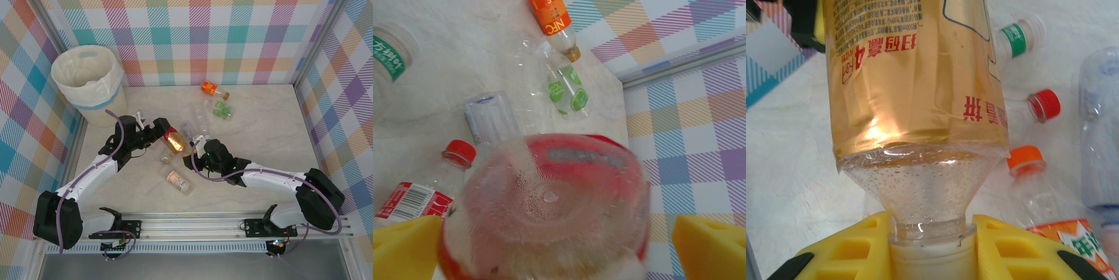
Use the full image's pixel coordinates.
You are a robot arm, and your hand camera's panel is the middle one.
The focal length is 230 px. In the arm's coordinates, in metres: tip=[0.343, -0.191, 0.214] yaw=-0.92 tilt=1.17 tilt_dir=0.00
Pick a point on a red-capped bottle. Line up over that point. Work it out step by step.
Red-capped bottle: pixel (458, 153)
Spot straight below the gripper: (374, 228)
Offset right in the image ~ 0.040 m
Offset up in the image ~ 0.071 m
Image right, in the arm's axes = (cos(yaw), sin(yaw)) = (cos(-0.92), sin(-0.92)) = (0.606, -0.796)
Image up, in the arm's axes = (-sin(yaw), cos(yaw)) = (0.796, 0.606)
Move = offset right * image right + offset up * image up = 0.040 * (0.606, -0.796) + 0.071 * (0.796, 0.606) = (0.081, 0.011) m
New position = tip + move = (0.343, -0.191) + (0.081, 0.011) = (0.424, -0.180) m
Length of the move = sqrt(0.081**2 + 0.011**2) = 0.082 m
Lined up to begin with (within 0.02 m)? 0.082 >= 0.02, so no
